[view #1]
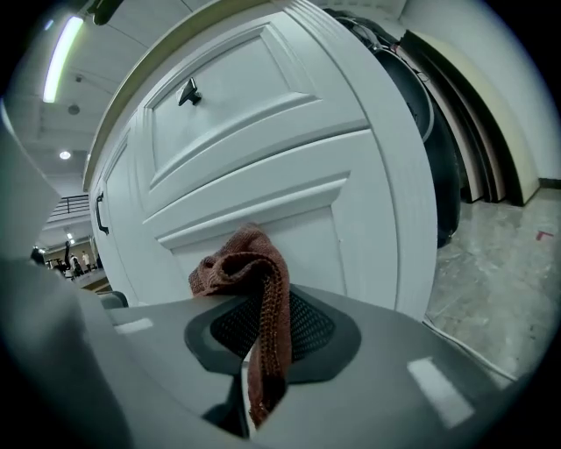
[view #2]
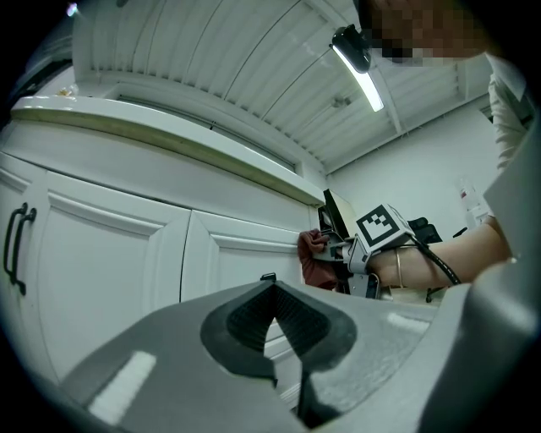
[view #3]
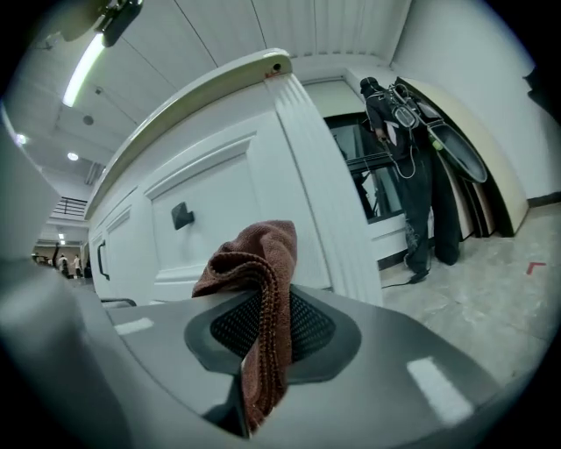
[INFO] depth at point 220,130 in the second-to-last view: 181 centimetres
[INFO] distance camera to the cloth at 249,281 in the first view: 9 centimetres
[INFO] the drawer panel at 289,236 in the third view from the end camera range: 11 centimetres
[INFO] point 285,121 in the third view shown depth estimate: 14 centimetres
